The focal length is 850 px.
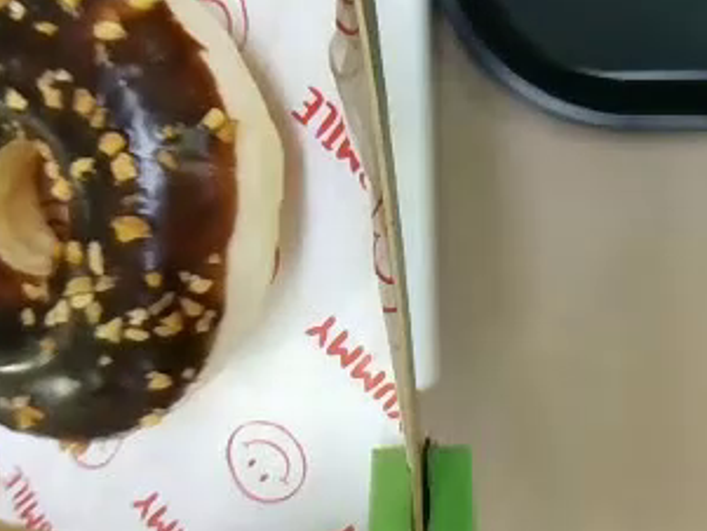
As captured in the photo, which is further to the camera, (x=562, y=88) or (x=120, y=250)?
(x=562, y=88)

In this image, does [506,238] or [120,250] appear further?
[506,238]

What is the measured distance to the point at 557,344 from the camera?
0.261 metres

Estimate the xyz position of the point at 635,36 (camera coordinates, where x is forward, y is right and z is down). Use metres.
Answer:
(0.234, 0.083, -0.067)

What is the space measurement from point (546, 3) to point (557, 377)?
4.55 inches

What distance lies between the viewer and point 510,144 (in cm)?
25.2

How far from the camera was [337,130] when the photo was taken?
5.64 inches

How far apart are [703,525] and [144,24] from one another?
0.777 ft

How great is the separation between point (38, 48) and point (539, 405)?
0.196 metres

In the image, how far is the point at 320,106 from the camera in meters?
0.143

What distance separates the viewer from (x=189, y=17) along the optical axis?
128 millimetres

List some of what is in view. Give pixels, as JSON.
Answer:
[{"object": "donut", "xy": [55, 177]}]

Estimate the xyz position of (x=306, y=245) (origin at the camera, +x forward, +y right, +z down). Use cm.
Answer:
(15.0, -0.8, -0.3)

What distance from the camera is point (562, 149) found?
0.248 metres

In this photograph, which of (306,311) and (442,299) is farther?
(442,299)

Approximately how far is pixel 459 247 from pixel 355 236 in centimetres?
12.1

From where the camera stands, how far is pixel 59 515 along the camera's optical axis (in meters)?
0.183

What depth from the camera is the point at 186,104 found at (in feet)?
0.400
